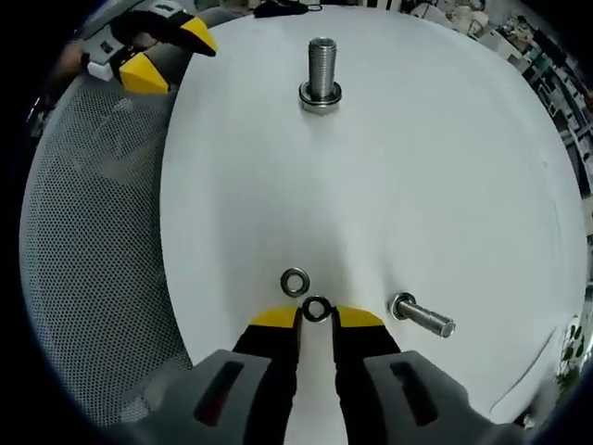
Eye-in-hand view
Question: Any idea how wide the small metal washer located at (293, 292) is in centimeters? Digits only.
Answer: 2.0

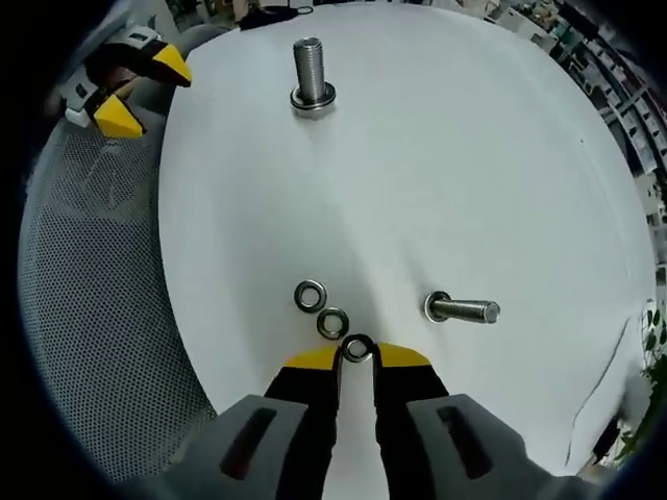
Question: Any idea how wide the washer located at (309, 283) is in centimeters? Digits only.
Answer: 2.0

